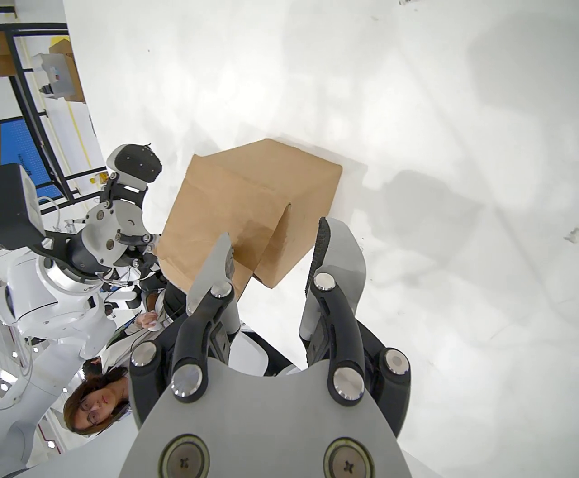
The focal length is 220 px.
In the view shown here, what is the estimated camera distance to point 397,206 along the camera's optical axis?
0.517 ft

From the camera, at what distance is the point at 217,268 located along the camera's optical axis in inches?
4.02

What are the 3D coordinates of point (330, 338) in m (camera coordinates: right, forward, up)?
(0.016, 0.068, -0.035)

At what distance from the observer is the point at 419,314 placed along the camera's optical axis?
18.6 cm

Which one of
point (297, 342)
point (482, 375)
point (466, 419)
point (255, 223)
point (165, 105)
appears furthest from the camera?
point (297, 342)

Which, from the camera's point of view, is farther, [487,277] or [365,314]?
[365,314]

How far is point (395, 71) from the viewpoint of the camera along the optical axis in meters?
0.123

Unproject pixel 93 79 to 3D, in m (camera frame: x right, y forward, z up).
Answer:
(-0.330, 0.358, 0.265)

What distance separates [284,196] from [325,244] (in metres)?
0.035

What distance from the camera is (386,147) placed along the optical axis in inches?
5.73

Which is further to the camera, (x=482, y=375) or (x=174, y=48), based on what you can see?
(x=174, y=48)

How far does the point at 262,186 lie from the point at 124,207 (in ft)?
0.692

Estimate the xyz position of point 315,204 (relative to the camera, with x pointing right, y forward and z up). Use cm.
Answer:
(2.4, 15.2, 1.7)

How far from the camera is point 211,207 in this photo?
0.457ft

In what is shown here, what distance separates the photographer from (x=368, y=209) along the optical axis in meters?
0.173

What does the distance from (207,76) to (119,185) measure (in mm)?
154

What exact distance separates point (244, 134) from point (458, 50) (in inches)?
6.88

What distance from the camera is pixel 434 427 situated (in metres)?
0.237

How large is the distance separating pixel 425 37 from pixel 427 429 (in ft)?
1.293

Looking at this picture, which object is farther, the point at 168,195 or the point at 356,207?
the point at 168,195

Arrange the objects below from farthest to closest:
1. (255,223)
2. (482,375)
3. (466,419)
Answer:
(466,419) > (482,375) > (255,223)

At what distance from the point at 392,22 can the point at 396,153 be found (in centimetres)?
7.4

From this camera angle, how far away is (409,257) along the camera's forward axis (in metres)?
0.169
